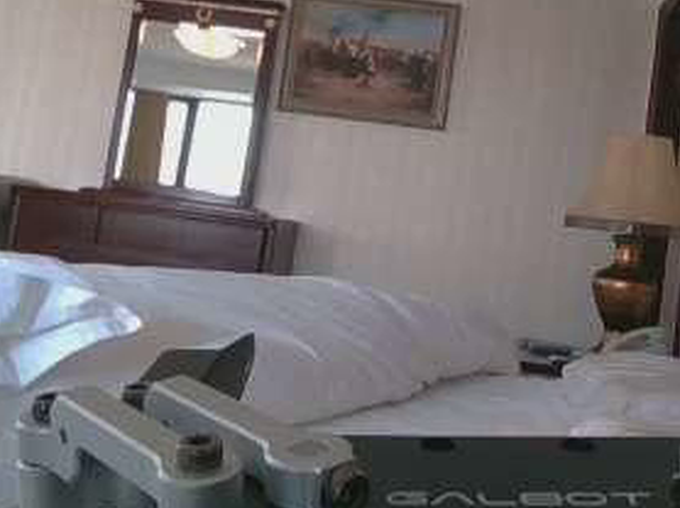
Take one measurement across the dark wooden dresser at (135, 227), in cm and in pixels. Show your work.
Actual span ≈ 115.2 cm
Opposite edges: (10, 220), (294, 236)
Apparent span = √((294 - 10)² + (236 - 220)²) = 284 px
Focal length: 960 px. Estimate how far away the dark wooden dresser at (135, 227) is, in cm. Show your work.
Depth = focal length × actual span / apparent span = 960 × 115.2 / 284 = 389.4 cm
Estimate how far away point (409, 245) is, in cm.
427.8
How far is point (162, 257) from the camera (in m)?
3.863
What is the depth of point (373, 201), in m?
4.304
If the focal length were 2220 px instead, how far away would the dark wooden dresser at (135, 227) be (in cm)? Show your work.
Depth = focal length × actual span / apparent span = 2220 × 115.2 / 284 = 900.5 cm
